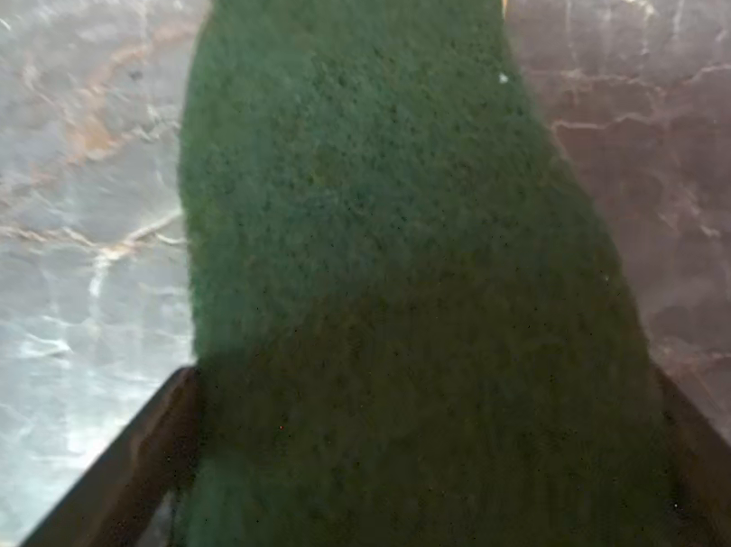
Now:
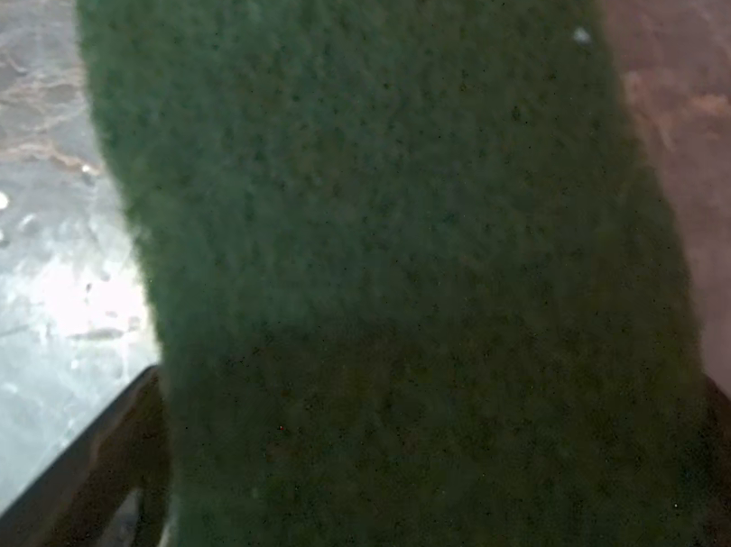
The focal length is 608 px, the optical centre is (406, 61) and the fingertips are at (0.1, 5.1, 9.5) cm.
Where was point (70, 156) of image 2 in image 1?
[29, 232]
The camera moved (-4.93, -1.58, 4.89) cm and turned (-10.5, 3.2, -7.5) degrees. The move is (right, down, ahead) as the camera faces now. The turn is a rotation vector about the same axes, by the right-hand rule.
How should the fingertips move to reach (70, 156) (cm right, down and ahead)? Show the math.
Match in image 1: (29, 232)
Lens distortion: small
With the camera's turn undone = (29, 232) rotated by (10.5, -3.2, 7.5) degrees = (-21, 68)
Shift in x = -21 - 70 = -91 px
Pixels from centre = -21 - 406 = -427 px
Depth = (focal length * move right - pixels from centre * move ahead) / shift = (608 * (-4.93) - (-427) * 4.89) / (-91) = (-2997.44 - (-2088.03)) / (-91) = -909.41 / (-91) = 10.0 cm
Right of the camera = (x - centre x) * depth / focal length = (70 - 406) * 10.0 / 608 = -5.5 cm
Down from the camera = (y - centre y) * depth / focal length = (156 - 61) * 10.0 / 608 = 1.6 cm
From the fingertips = (right, down, depth) - fingertips = (-5.5, 1.6, 10.0) - (0.1, 5.1, 9.5) = (-5.6, -3.5, 0.5) cm
Between the fingers? no
